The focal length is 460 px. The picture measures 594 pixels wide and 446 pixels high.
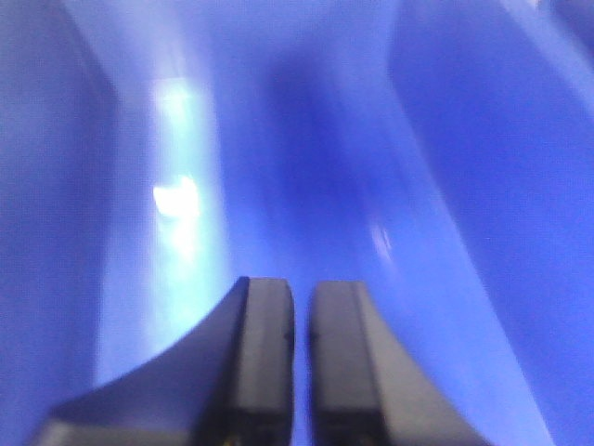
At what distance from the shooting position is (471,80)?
0.340 m

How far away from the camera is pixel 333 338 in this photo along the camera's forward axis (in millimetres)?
87

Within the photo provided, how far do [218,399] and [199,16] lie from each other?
16.23 inches

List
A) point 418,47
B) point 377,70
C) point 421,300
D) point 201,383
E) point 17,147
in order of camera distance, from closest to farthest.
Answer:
point 201,383 < point 17,147 < point 421,300 < point 418,47 < point 377,70

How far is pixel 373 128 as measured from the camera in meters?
0.456

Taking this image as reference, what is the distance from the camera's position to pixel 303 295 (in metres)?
0.364

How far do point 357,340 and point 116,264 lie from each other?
32.0cm

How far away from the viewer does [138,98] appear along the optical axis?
476mm

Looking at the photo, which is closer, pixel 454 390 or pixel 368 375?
pixel 368 375

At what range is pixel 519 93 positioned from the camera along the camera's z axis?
290 millimetres

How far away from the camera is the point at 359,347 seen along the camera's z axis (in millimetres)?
85

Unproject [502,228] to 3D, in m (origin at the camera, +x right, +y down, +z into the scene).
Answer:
(0.151, 0.017, 0.319)

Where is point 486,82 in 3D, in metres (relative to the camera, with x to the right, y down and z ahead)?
(0.141, -0.085, 0.322)

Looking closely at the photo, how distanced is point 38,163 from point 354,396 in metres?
0.313

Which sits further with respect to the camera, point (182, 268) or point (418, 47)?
point (418, 47)

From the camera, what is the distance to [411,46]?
0.432 metres

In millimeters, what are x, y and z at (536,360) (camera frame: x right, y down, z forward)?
(162, 102, 297)

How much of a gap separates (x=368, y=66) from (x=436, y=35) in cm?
10.9

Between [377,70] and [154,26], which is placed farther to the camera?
[377,70]

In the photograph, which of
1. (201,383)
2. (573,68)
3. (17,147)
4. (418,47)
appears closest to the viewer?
(201,383)

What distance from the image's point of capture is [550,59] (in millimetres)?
262

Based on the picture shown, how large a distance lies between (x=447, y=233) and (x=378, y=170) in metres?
0.086

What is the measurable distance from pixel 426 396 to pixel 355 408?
0.037 ft
